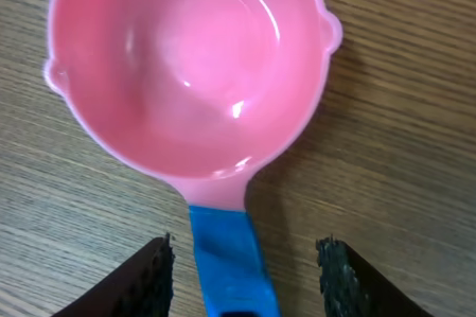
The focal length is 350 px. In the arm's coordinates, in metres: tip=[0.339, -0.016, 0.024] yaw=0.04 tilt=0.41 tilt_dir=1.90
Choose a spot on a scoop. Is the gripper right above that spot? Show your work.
Scoop: pixel (194, 34)
Spot straight below the gripper: (261, 219)
Gap right in the picture ~ -0.024 m
Gap up in the picture ~ 0.068 m
Picture right, in the arm's axes = (cos(yaw), sin(yaw)) = (cos(0.04), sin(0.04)) = (0.999, 0.040)
Picture up, in the arm's axes = (-sin(yaw), cos(yaw)) = (-0.040, 0.999)
Move = gap right * picture right + gap up * picture up = -0.024 * (0.999, 0.040) + 0.068 * (-0.040, 0.999) = (-0.027, 0.067) m
New position = tip + move = (0.339, -0.016) + (-0.027, 0.067) = (0.312, 0.051) m
Length of the move = sqrt((-0.027)**2 + 0.067**2) = 0.072 m
Lined up (within 0.02 m)? 0.072 >= 0.02, so no
